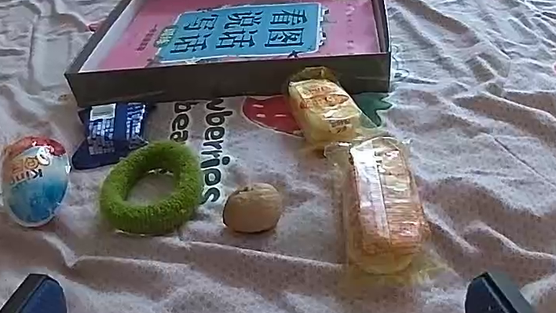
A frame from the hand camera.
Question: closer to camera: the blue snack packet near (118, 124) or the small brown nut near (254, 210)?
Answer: The closer one is the small brown nut.

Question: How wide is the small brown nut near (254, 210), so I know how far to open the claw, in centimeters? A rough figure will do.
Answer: Just about 3cm.

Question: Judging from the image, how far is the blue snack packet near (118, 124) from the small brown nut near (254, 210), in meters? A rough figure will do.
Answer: About 0.17m, straight-line.

